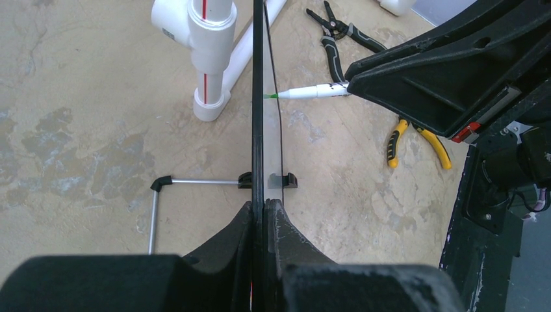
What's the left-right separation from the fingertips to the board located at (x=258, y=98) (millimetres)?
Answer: 3 left
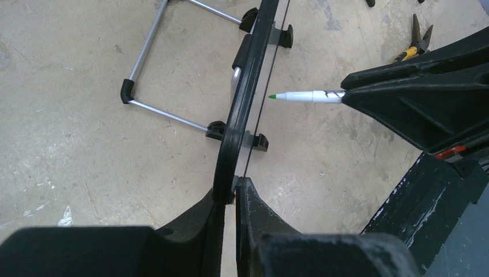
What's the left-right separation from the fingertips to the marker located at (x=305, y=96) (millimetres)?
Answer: 54 right
